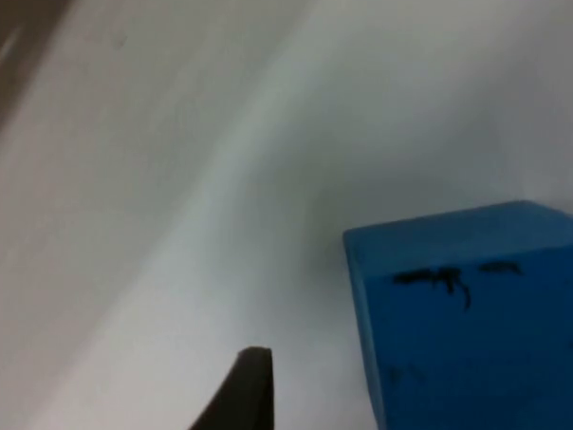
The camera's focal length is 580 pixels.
Less than 21 centimetres from the camera: is that where the blue cube @ (481, 318) is?
[A] No
[B] Yes
Answer: B
Report the depth value at the spot at pixel (15, 404).
[A] 16.9 centimetres
[B] 26.7 centimetres
Answer: A
Tell me how far it is between the blue cube @ (481, 318) and the spot at pixel (15, 404).
[A] 28.0 centimetres
[B] 13.4 centimetres
[C] 9.3 centimetres
[D] 19.4 centimetres
Answer: B
Range to the spot at pixel (275, 214)?
[A] 8.0 centimetres
[B] 32.4 centimetres
[C] 65.1 centimetres
[D] 16.1 centimetres
Answer: D
What is the distance between the camera and the spot at pixel (259, 322)?
[A] 7.5 centimetres
[B] 5.0 centimetres
[C] 16.5 centimetres
[D] 11.1 centimetres
Answer: C
distance camera the spot at pixel (518, 134)
[A] 15.8 centimetres
[B] 28.4 centimetres
[C] 92.2 centimetres
[D] 51.2 centimetres
Answer: A
